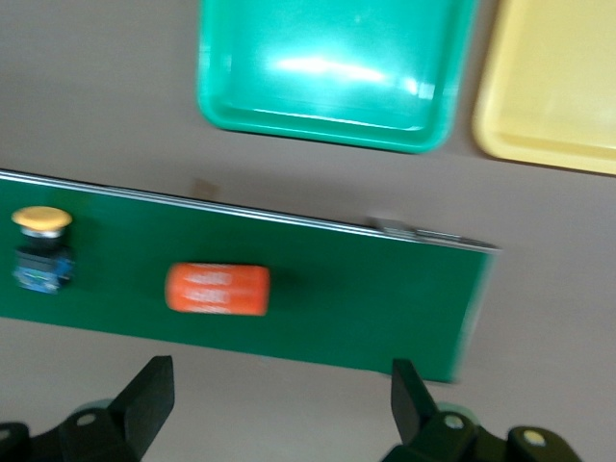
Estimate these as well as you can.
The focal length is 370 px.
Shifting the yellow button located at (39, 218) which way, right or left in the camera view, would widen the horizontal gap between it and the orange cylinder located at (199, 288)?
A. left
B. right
A
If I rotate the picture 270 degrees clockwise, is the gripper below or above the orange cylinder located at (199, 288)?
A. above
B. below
A
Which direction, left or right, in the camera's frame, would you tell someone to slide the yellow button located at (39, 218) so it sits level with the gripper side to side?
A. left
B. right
B
